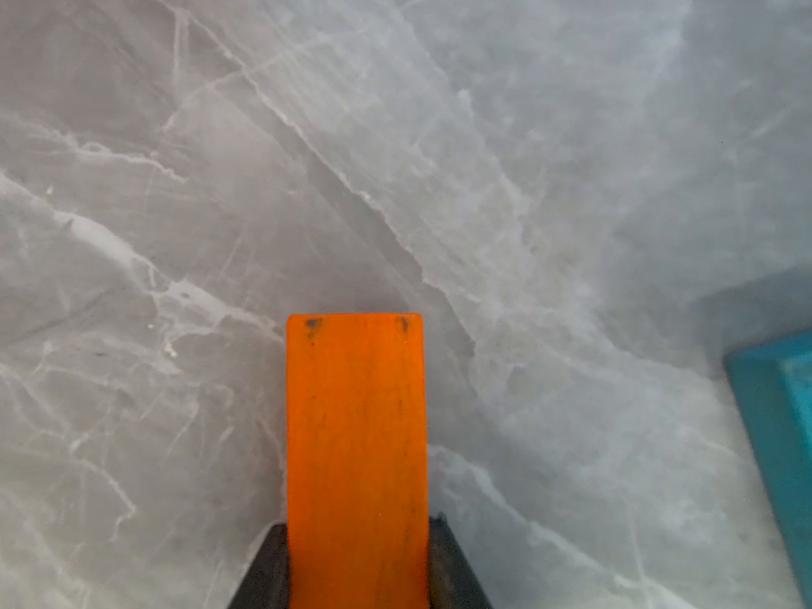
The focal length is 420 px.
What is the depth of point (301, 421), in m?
0.08
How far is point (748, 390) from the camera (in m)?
0.09
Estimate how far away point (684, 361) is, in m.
0.10
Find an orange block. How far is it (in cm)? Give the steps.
Pixel: (355, 357)
Edge pixels: (287, 502), (427, 501)
Apparent size = √((427 - 287)² + (502 - 501)²) = 140 px
True size ≈ 2.8 cm
Depth = focal length · true size / apparent size = 420 · 2.8 / 140 = 8.4 cm
